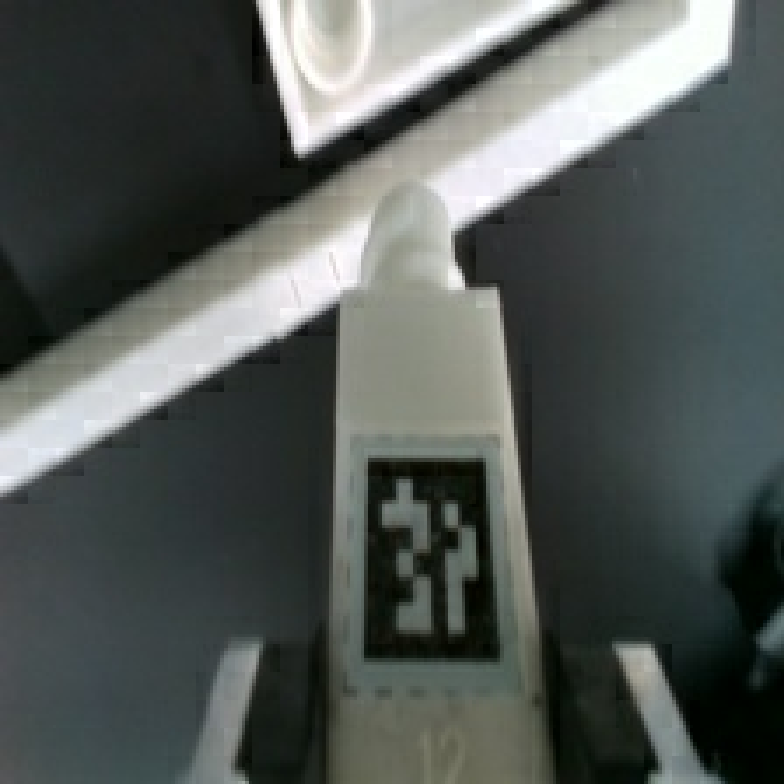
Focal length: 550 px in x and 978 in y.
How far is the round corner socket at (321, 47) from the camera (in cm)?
22.9
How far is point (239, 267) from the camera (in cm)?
27.2
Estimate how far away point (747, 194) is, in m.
0.314
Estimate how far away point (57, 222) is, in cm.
26.6
